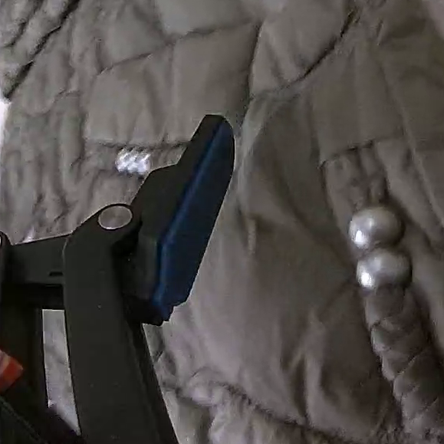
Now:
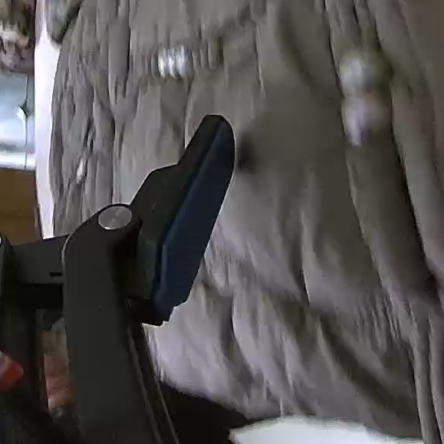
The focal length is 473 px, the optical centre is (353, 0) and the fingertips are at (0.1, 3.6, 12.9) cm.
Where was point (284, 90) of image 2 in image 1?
[275, 227]
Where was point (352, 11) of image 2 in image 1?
[357, 161]
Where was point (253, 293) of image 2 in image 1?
[246, 413]
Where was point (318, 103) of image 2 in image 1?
[314, 242]
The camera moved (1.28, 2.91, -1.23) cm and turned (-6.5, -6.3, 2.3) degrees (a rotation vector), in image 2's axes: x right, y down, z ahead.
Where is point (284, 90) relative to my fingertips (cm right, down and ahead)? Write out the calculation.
Match in image 1: (275, 227)
Lens distortion: too large to triangulate
Estimated depth ≈ 15.8 cm
Right of the camera = (x - centre x) × depth / focal length = (284 - 353) × 15.8 / 473 = -2.3 cm
Down from the camera = (y - centre y) × depth / focal length = (90 - 0) × 15.8 / 473 = 3.0 cm
From the fingertips = (right, down, depth) - fingertips = (-2.3, 3.0, 15.8) - (0.1, 3.6, 12.9) = (-2.4, -0.6, 2.9) cm
Would closing now pinch that exact spot? no
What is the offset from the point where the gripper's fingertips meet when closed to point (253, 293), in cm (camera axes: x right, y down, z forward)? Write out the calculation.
Match in image 1: (246, 413)
Lens distortion: too large to triangulate
Estimated depth ≈ 14.3 cm
Right of the camera ≈ -3.6 cm
Down from the camera ≈ 10.5 cm
From the fingertips = (right, down, depth) - fingertips = (-3.6, 10.5, 14.3) - (0.1, 3.6, 12.9) = (-3.7, 6.9, 1.4) cm
Would closing now pinch that exact spot? no
